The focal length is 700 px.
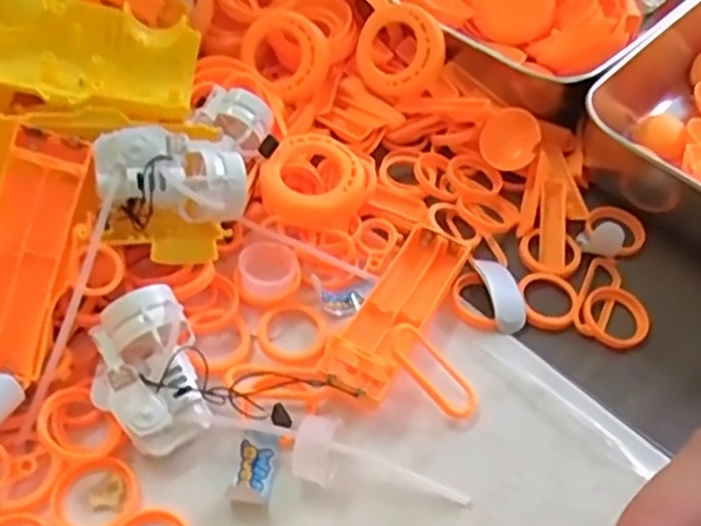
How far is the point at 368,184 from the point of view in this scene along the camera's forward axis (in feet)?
1.291

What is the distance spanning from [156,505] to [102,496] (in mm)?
23

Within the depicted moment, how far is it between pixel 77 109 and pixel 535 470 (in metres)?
0.269

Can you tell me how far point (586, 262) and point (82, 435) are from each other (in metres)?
0.277

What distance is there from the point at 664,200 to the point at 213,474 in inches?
11.62

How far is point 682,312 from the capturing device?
1.259ft

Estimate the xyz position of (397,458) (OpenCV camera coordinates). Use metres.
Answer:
(0.021, 0.088, 0.312)

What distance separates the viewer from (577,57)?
0.463 metres

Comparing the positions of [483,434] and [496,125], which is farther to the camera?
[496,125]

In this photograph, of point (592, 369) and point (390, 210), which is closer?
point (592, 369)

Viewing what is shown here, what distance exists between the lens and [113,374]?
0.305 metres

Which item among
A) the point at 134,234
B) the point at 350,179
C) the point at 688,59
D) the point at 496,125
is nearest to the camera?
the point at 134,234

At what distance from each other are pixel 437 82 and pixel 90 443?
11.53 inches

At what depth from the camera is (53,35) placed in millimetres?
355

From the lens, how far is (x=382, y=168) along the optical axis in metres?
0.427

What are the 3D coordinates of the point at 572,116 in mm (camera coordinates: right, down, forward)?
(144, -95, 450)

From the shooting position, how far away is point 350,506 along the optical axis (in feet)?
0.982

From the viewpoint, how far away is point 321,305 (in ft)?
1.175

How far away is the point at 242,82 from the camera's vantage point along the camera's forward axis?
1.359 ft

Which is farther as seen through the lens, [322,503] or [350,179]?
[350,179]

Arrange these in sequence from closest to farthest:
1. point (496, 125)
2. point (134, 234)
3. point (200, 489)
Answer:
point (200, 489) < point (134, 234) < point (496, 125)

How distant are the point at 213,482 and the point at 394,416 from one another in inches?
3.46

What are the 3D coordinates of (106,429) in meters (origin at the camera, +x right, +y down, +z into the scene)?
(-0.109, 0.075, 0.313)
